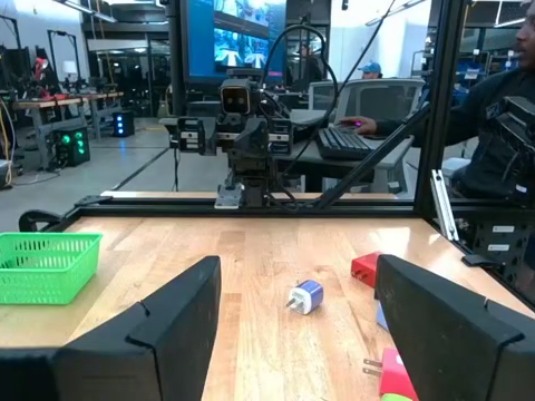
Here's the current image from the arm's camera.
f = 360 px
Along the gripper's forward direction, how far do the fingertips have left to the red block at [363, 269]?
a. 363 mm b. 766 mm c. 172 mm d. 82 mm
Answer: a
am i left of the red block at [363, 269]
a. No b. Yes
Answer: b
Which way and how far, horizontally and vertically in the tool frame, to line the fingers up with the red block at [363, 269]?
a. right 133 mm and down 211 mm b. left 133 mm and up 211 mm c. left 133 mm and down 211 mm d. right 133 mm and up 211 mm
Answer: a
